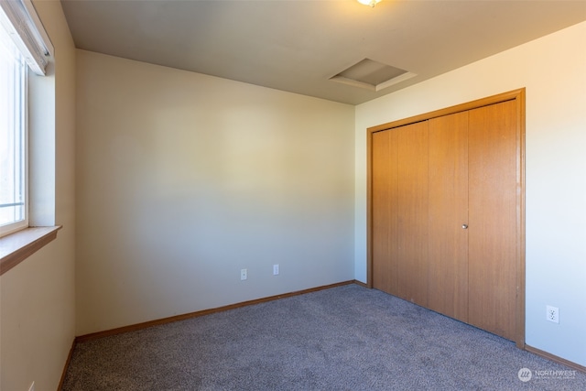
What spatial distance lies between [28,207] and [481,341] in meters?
3.30

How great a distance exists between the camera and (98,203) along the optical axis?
2377 millimetres

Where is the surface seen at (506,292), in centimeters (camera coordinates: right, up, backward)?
(177, -80, -235)

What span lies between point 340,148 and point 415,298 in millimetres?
1965

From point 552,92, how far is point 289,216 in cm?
251

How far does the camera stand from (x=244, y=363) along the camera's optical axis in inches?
79.4

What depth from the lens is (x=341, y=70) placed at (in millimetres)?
2691

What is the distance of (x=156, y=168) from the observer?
2.59 metres

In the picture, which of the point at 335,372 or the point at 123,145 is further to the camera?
the point at 123,145

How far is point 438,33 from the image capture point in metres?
2.08

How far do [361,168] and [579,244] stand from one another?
2.19 meters

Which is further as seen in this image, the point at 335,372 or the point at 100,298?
the point at 100,298

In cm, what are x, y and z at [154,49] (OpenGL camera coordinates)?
(-113, 119, -232)

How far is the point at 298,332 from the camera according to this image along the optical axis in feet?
8.05

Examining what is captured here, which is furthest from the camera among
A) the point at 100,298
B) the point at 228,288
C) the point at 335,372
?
the point at 228,288

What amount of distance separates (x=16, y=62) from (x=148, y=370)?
198 cm

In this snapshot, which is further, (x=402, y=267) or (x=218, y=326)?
(x=402, y=267)

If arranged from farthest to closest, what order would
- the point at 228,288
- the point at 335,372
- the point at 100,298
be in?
the point at 228,288 → the point at 100,298 → the point at 335,372

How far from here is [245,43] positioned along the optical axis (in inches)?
87.8

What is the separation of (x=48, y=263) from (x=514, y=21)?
324 centimetres

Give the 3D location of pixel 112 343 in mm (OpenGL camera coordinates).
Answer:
(-1441, -1182, -2268)

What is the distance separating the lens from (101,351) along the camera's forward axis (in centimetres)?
217

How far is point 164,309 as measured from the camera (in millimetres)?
2641
